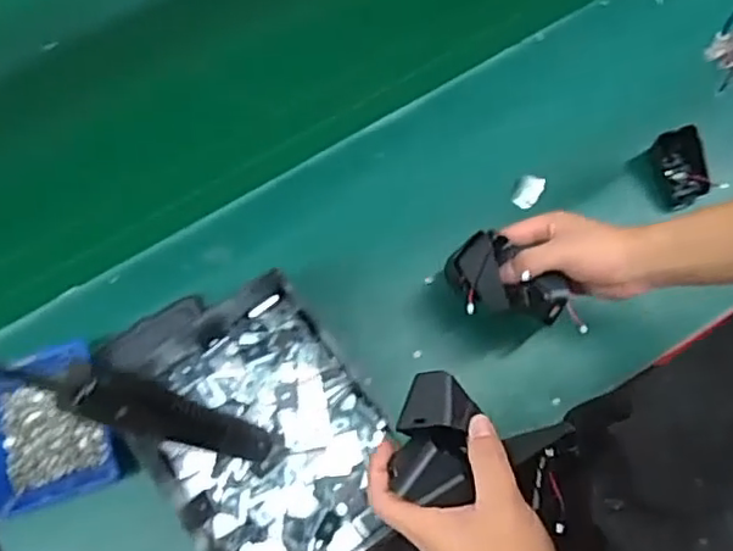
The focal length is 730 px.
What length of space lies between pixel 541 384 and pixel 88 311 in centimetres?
43.2

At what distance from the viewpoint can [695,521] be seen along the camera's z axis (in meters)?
0.304

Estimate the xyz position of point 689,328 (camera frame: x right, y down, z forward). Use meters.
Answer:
(0.303, 0.050, 0.685)

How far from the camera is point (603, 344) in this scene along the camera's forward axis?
690 millimetres

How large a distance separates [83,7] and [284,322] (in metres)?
0.417

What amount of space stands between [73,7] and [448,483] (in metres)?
0.650

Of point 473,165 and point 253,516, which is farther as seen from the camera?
point 473,165

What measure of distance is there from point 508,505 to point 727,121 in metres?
0.577

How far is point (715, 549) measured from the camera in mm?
282

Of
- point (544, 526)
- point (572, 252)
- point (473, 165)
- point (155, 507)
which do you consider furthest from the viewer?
point (473, 165)

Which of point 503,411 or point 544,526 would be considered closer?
point 544,526

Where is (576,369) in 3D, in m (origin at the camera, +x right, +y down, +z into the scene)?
(0.197, 0.089, 0.685)

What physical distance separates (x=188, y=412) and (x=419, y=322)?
25.4 centimetres

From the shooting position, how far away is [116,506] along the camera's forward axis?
64.2 centimetres

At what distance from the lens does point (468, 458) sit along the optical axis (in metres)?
0.455

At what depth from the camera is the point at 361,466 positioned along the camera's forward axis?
0.627 metres

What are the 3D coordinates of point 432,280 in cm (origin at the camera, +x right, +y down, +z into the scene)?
(6.4, 0.5, 70.8)

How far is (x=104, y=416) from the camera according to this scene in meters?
0.471

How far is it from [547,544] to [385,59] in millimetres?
547

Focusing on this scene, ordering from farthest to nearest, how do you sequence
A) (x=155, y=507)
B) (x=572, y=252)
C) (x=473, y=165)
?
(x=473, y=165) > (x=155, y=507) > (x=572, y=252)

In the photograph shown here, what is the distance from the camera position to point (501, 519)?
43.8 cm

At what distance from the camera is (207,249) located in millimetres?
717

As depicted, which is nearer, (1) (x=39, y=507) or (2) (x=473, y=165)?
(1) (x=39, y=507)
